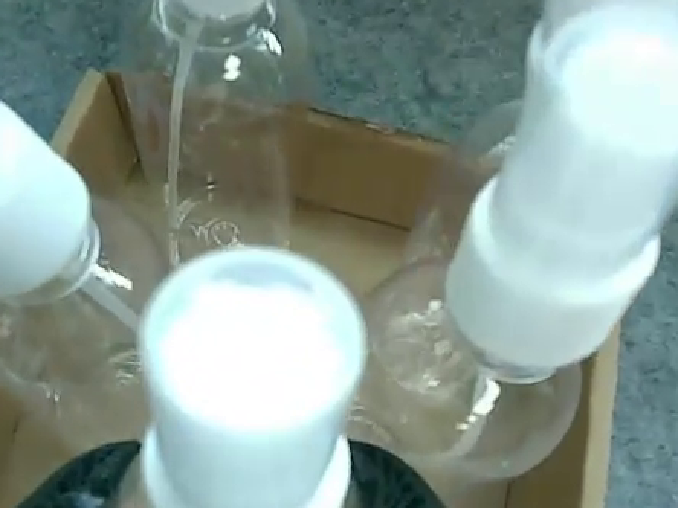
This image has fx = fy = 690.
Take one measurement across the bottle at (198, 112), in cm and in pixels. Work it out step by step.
Real size: about 3.4 cm
Edge pixels: (132, 112), (284, 112)
Size in the image = 284 - 132 = 152 px
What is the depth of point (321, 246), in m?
0.22
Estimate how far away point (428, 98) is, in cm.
24.6
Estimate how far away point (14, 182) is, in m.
0.09
